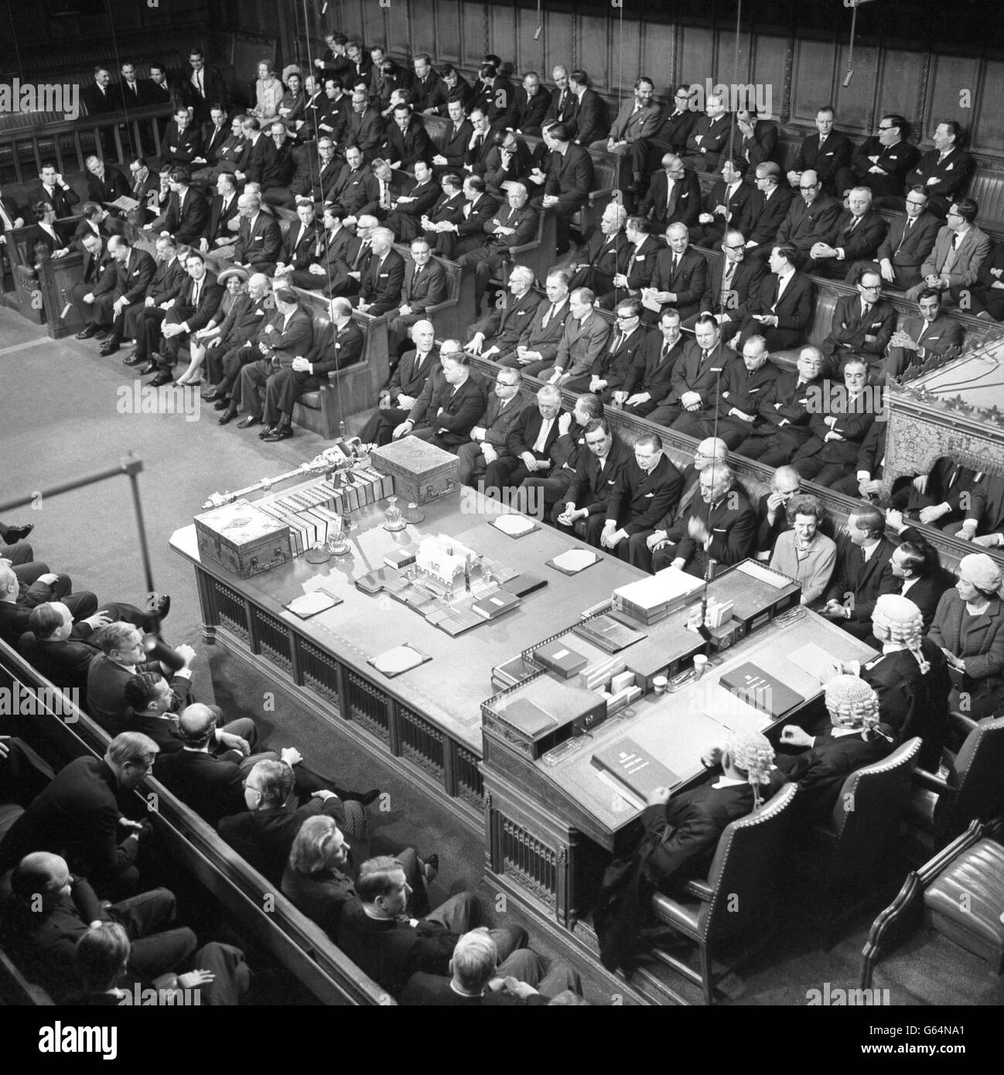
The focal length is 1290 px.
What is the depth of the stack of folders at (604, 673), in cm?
493.0
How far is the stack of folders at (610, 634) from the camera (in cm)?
519.9
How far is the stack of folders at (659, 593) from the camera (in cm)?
535.5
